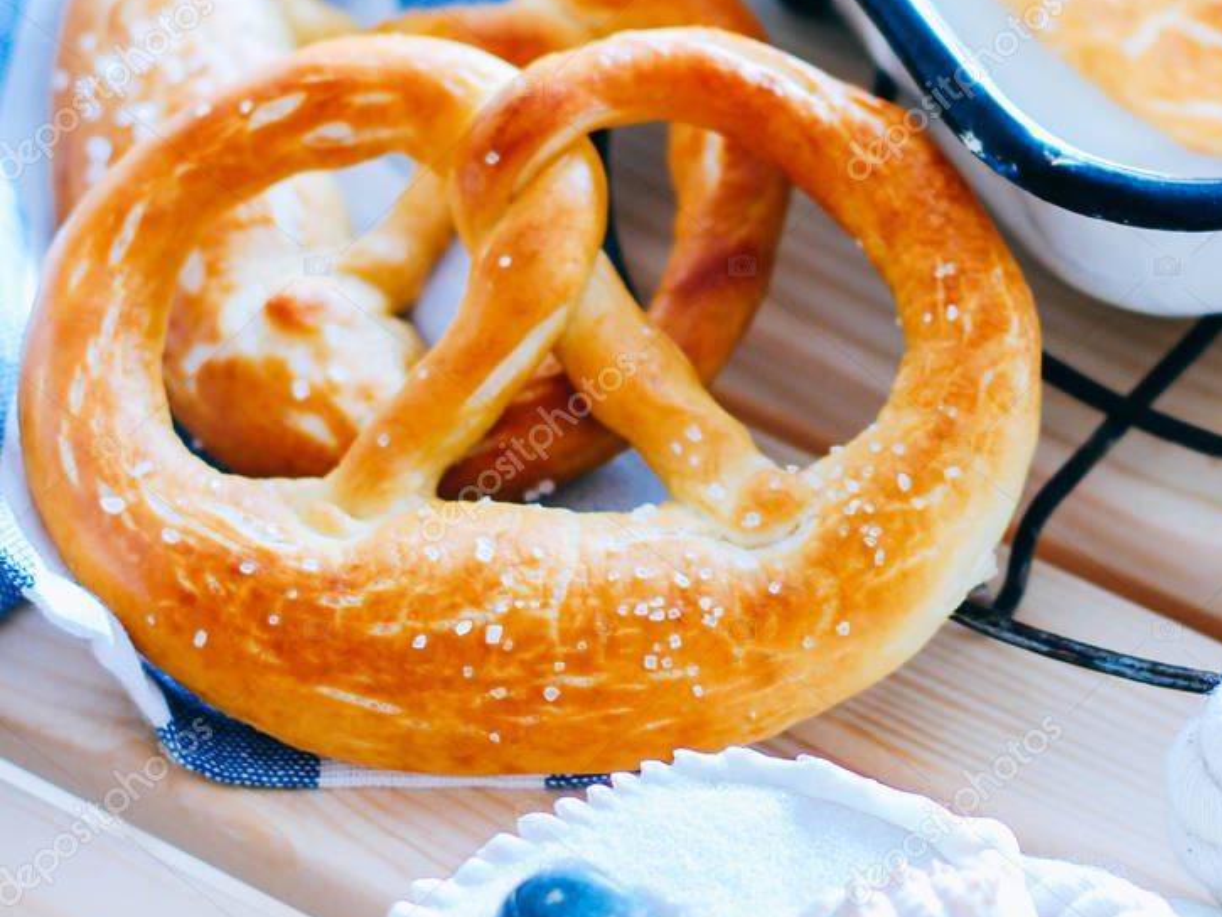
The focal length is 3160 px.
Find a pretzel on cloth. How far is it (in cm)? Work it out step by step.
Position in the image: (498, 575)
Endpoints: (27, 437), (1035, 415)
Size in the image = √((1035 - 27)² + (437 - 415)²) = 1008 px
Physical size ≈ 12.6 cm
Distance = focal length × physical size / size in the image = 3160 × 12.6 / 1008 = 39.5 cm
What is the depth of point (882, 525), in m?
0.39
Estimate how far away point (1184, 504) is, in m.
0.43
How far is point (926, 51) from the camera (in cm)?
40.1
